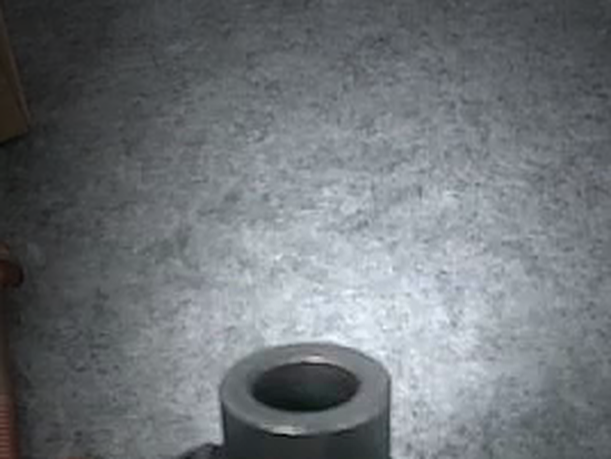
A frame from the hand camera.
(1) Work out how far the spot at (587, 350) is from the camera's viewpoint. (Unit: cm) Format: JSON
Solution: {"value_cm": 26.2}
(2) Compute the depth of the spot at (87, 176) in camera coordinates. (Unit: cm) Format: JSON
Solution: {"value_cm": 30.6}
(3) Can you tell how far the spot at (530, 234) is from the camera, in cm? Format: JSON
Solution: {"value_cm": 28.5}
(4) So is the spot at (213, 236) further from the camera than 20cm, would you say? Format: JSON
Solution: {"value": true}
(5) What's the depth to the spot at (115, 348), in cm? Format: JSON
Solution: {"value_cm": 27.1}
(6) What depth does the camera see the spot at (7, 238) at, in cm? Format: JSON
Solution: {"value_cm": 29.4}
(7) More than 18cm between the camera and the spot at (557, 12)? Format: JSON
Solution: {"value": true}
